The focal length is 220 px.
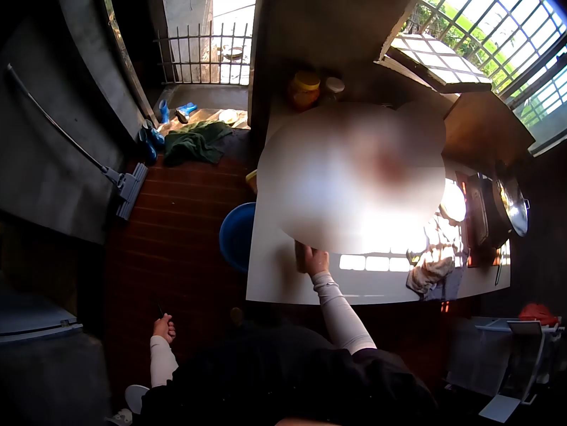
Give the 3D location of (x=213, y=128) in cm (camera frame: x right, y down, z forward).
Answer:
(-52.4, -62.7, 147.2)

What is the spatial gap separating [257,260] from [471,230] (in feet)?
3.29

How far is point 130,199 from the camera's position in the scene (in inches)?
46.54

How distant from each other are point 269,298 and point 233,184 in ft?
2.94

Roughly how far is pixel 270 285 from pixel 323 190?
33.1cm

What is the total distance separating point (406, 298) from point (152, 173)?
161.9 cm

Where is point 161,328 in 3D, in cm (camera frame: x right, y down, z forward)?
(-32.6, 30.2, 45.2)

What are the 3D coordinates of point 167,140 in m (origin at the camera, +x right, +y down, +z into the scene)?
(-0.853, -0.533, 1.378)

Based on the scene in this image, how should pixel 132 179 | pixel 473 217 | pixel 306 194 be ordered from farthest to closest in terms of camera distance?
pixel 132 179
pixel 473 217
pixel 306 194

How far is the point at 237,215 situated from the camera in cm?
92.6

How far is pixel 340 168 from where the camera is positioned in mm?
691

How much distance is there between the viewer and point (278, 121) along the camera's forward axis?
76.7 centimetres

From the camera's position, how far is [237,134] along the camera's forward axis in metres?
1.52

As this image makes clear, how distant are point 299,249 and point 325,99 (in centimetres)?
57.0

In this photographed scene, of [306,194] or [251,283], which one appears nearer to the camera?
[251,283]

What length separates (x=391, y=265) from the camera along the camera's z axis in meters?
0.70

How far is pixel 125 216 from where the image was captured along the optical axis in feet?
3.89

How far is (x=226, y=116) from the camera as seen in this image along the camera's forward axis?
164.3 centimetres

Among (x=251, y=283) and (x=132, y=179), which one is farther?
(x=132, y=179)

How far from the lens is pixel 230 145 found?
4.815 feet

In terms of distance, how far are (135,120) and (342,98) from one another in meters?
1.38

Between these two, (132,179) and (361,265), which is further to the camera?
(132,179)

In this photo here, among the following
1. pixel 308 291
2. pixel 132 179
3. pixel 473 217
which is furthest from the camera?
pixel 132 179
